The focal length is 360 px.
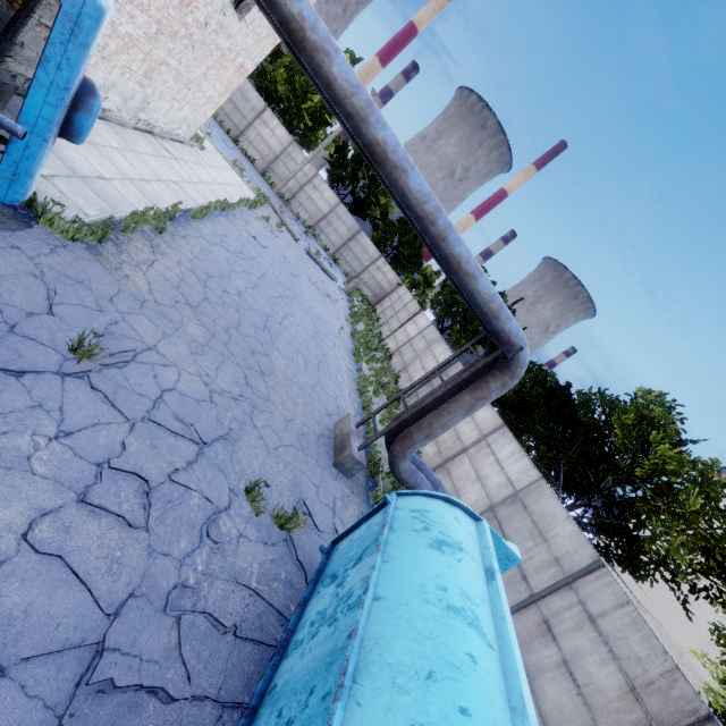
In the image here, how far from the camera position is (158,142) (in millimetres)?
13242

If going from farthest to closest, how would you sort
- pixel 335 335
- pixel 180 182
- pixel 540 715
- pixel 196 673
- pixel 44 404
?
pixel 335 335 → pixel 180 182 → pixel 540 715 → pixel 44 404 → pixel 196 673

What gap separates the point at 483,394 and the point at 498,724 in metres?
6.46

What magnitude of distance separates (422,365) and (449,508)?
15.9 metres

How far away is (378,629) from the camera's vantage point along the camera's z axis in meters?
3.05

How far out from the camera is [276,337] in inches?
430

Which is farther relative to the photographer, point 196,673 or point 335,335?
point 335,335

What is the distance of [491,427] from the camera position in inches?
562

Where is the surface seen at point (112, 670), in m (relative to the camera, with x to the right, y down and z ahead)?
(-2.14, 2.63, 3.11)

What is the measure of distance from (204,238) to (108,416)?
8.03 metres

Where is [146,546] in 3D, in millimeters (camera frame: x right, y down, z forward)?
(-2407, 2040, 4043)

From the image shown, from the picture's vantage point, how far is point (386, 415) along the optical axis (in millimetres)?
14500

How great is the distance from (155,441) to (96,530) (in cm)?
144

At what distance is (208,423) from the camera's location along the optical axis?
6082 mm

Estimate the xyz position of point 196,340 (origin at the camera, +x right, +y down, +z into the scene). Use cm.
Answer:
(-338, -45, 739)

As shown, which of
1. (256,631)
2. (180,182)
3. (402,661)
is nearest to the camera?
(402,661)

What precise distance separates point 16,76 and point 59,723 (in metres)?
11.0

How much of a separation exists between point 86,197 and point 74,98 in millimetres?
3432

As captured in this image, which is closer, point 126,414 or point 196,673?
point 196,673

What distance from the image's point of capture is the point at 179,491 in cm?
476

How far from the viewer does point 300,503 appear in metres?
6.86

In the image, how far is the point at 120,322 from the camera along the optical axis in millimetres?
5934

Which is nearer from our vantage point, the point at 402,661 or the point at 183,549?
the point at 402,661
